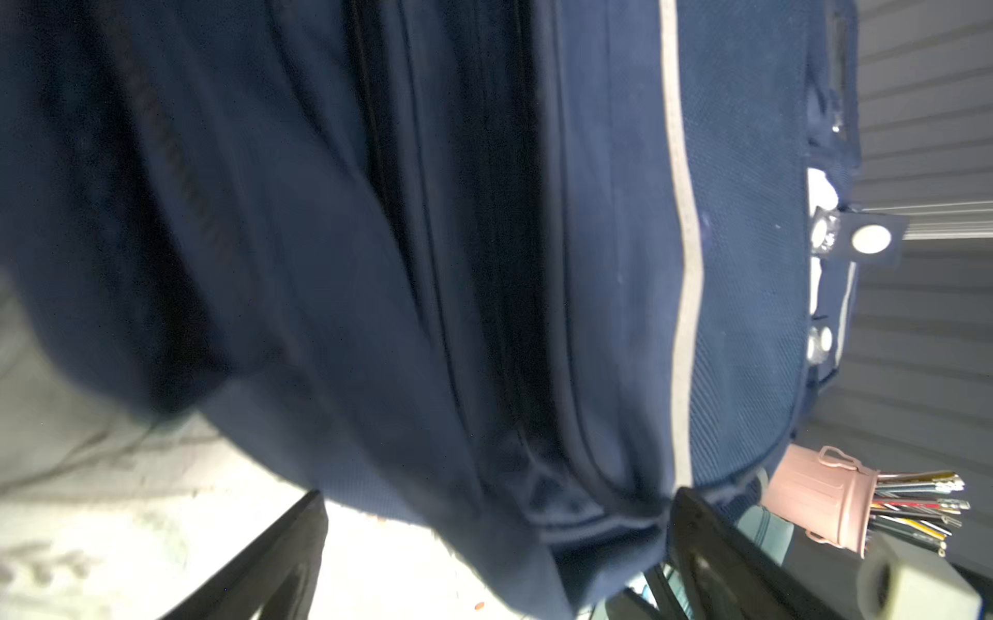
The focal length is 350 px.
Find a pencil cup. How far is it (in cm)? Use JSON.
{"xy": [822, 487], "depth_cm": 40.4}
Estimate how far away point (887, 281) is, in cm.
57.3
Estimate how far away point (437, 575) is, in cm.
17.6
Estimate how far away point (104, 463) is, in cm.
9.9
